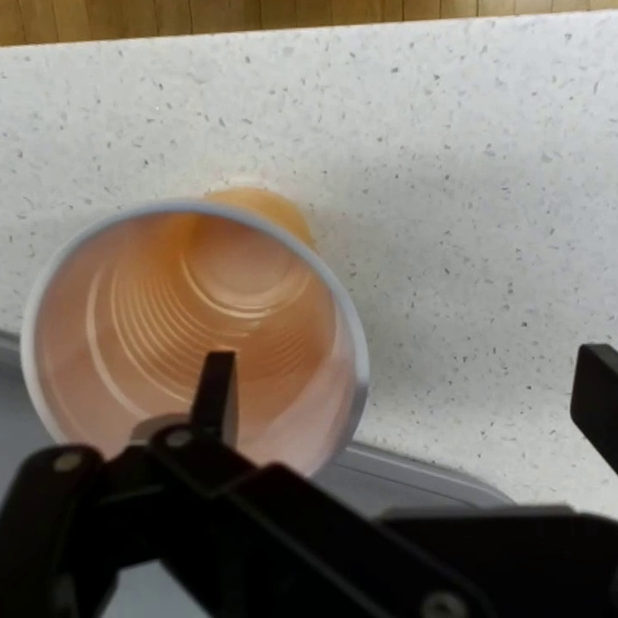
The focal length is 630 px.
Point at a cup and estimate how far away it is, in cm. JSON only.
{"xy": [192, 277], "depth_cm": 27.8}
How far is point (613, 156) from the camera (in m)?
0.252
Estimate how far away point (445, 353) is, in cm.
28.6
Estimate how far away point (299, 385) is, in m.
0.214
